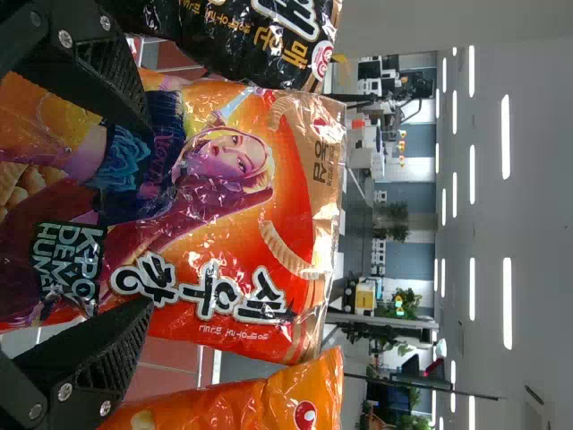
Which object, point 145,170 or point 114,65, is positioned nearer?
point 114,65

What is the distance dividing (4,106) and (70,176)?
0.046 meters

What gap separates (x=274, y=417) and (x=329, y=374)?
39mm

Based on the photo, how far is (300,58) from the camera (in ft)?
0.746

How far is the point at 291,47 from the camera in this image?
0.224 m

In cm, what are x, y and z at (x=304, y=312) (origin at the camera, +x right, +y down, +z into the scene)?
(0.8, 5.7, 20.2)

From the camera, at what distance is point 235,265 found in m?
0.190

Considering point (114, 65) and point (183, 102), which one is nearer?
point (114, 65)

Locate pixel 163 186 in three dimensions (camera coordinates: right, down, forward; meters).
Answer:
(-0.066, -0.014, 0.183)

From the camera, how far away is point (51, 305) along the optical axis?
0.178m

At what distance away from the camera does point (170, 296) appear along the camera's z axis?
182 millimetres

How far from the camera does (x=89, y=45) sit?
10.9 centimetres

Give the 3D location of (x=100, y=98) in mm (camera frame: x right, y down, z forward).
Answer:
(-70, -43, 130)

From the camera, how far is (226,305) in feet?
0.620

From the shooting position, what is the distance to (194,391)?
19.6 cm

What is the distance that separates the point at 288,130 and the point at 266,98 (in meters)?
0.023

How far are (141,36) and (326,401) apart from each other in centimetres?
24.4

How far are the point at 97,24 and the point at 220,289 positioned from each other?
0.424ft

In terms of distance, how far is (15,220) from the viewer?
0.559 feet

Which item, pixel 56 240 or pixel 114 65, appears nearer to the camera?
pixel 114 65

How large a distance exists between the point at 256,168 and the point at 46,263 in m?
0.114
